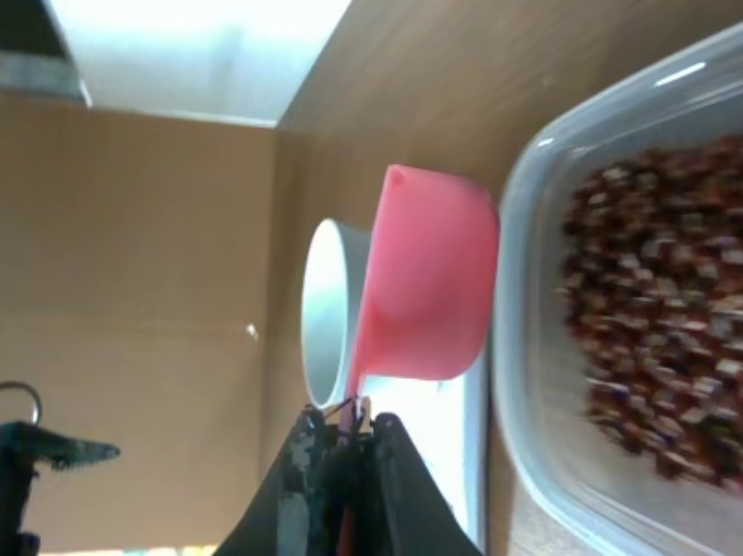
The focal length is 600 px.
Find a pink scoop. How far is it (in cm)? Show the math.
Pixel: (433, 244)
Edge pixels: (415, 377), (445, 176)
Apparent size = sqrt((445 - 415)^2 + (377 - 176)^2) = 203 px
Real size ≈ 4.2 cm
Distance from the camera = focal length * real size / apparent size = 600 * 4.2 / 203 = 12.4 cm
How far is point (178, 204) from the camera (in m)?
1.196
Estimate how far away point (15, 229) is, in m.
1.103
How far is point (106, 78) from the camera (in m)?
1.050
